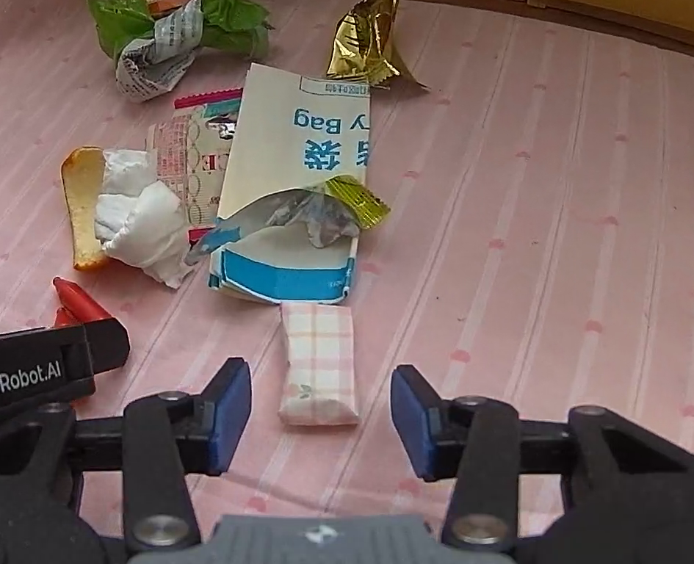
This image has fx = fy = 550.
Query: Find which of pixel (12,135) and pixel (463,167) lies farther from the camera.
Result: Pixel (12,135)
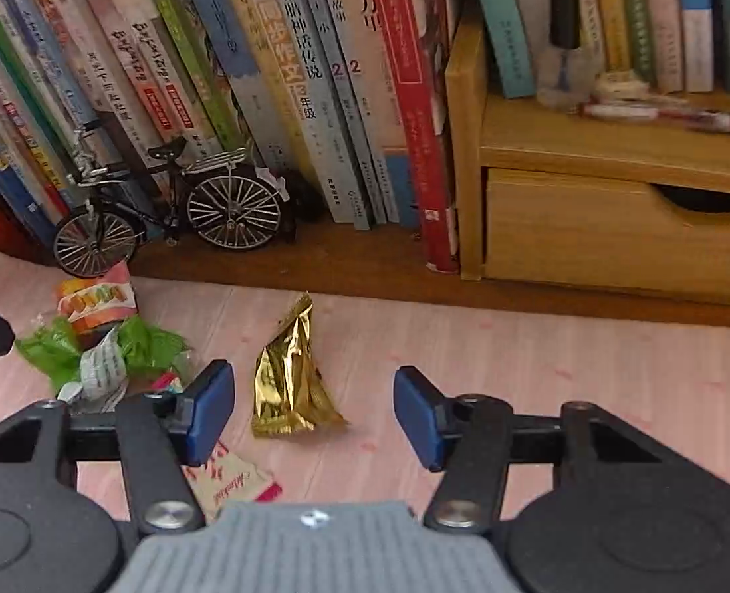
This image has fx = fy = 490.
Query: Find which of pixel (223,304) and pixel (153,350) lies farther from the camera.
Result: Pixel (223,304)
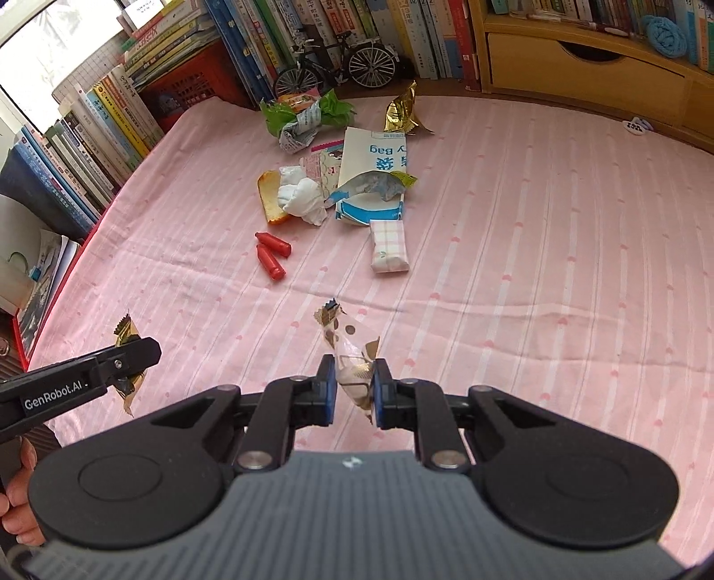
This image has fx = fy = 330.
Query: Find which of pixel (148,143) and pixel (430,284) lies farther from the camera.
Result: Pixel (148,143)
